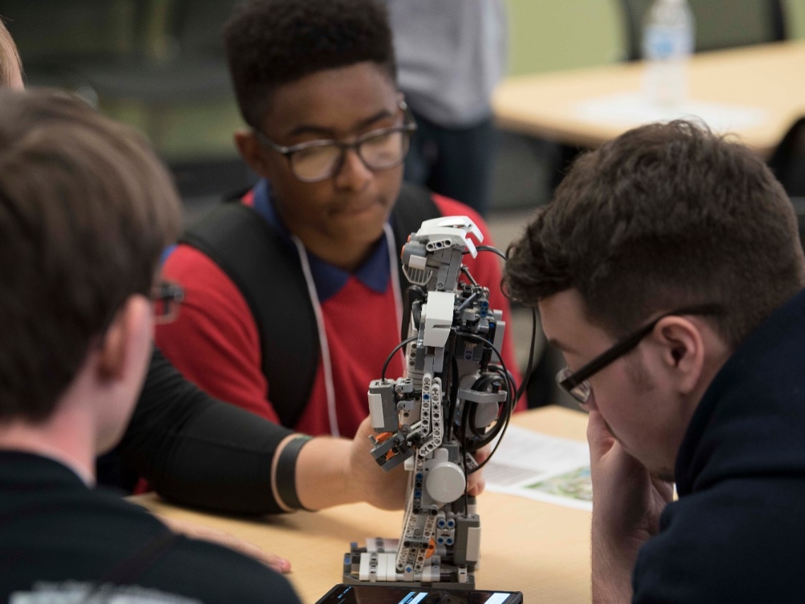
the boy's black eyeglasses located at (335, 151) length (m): 0.14
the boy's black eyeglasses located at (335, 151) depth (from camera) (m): 1.50
